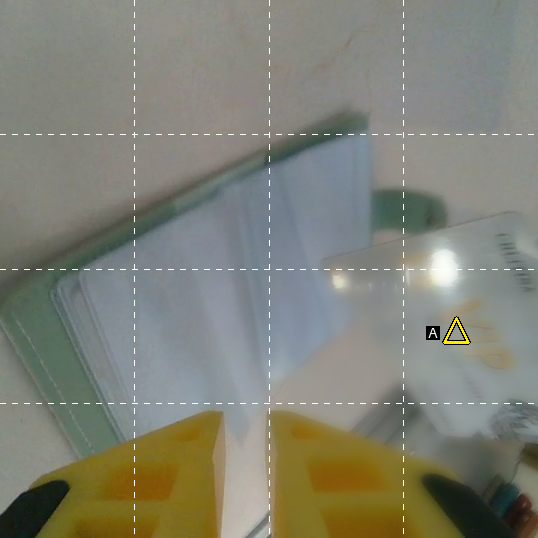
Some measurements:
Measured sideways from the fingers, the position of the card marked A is 6.6 cm right.
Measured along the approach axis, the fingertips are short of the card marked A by 4.6 cm.
